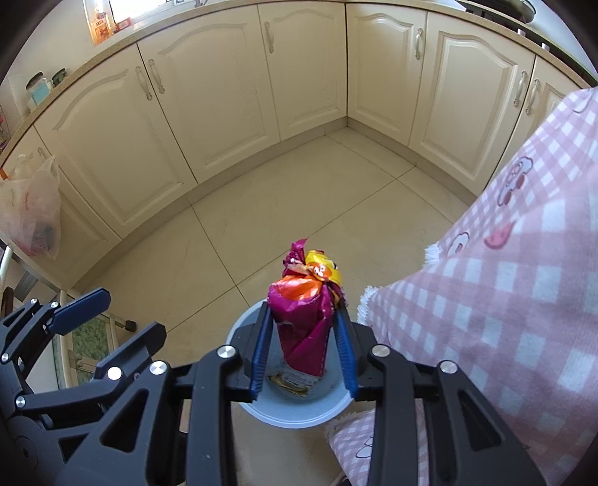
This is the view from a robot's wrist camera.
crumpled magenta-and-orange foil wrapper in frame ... yes
